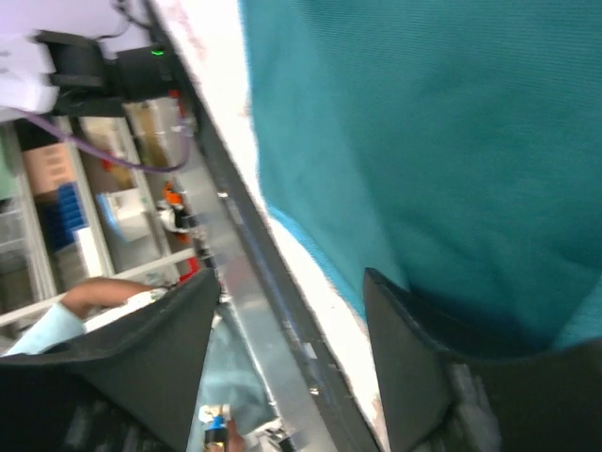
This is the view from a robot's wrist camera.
Distance the end effector must still advance to draw level with the cloth seen at column 429, row 137? In millimetres, please. A rough figure will do.
10 millimeters.
Estimate how far the cloth seen at column 429, row 137 sits to the left or right of the gripper tips. In millimetres, please. A rough figure will do.
44 millimeters right.
